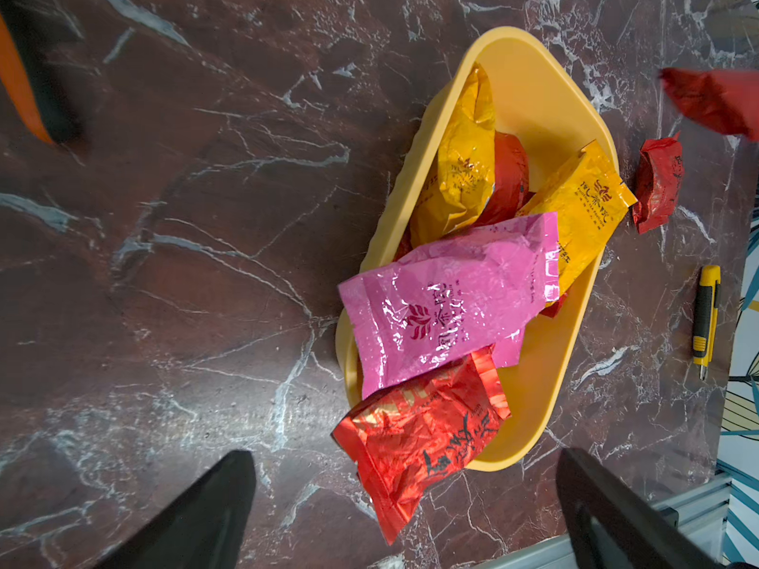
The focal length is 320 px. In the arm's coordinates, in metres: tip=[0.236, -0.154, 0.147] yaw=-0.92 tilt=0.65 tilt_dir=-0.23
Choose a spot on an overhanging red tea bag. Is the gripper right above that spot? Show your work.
Overhanging red tea bag: at (418, 437)
Where the gripper would land: (301, 349)
Gap right in the picture ≈ 0.031 m
Gap up in the picture ≈ -0.021 m
Picture right, in the arm's axes = (cos(yaw), sin(yaw)) = (cos(-0.92), sin(-0.92)) = (0.606, -0.796)
Picture up, in the arm's axes = (-sin(yaw), cos(yaw)) = (0.796, 0.606)
Move = gap right · picture right + gap up · picture up = 0.031 · (0.606, -0.796) + (-0.021) · (0.796, 0.606) = (0.002, -0.037) m
Goal = tip + move = (0.236, -0.154) + (0.002, -0.037) = (0.238, -0.191) m
Length of the move = √(0.002² + (-0.037)²) = 0.037 m
Lined up (within 0.02 m)? 0.037 ≥ 0.02, so no
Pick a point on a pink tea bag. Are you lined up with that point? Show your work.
Pink tea bag: at (448, 303)
Where the gripper would land: (301, 349)
Gap right in the picture ≈ 0.046 m
Gap up in the picture ≈ 0.036 m
Picture right, in the arm's axes = (cos(yaw), sin(yaw)) = (cos(-0.92), sin(-0.92)) = (0.606, -0.796)
Picture up, in the arm's axes = (-sin(yaw), cos(yaw)) = (0.796, 0.606)
Move = gap right · picture right + gap up · picture up = 0.046 · (0.606, -0.796) + 0.036 · (0.796, 0.606) = (0.057, -0.015) m
Goal = tip + move = (0.236, -0.154) + (0.057, -0.015) = (0.293, -0.169) m
Length of the move = √(0.057² + (-0.015)²) = 0.059 m
Lined up (within 0.02 m)? 0.059 ≥ 0.02, so no
